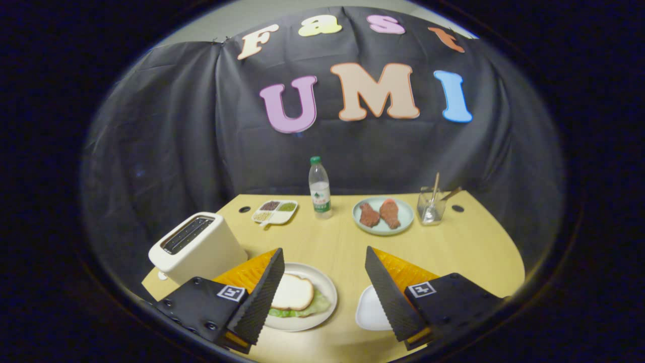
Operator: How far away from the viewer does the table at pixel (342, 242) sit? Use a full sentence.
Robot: The table at pixel (342, 242) sits 0.433 meters from the camera.
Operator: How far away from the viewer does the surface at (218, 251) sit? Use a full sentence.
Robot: The surface at (218, 251) sits 0.259 meters from the camera.
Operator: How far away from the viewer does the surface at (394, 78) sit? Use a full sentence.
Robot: The surface at (394, 78) sits 0.469 meters from the camera.
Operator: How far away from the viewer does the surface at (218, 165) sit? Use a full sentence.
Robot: The surface at (218, 165) sits 0.773 meters from the camera.
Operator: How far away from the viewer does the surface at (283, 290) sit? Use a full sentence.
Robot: The surface at (283, 290) sits 0.247 meters from the camera.
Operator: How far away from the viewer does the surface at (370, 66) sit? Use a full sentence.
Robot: The surface at (370, 66) sits 0.463 meters from the camera.
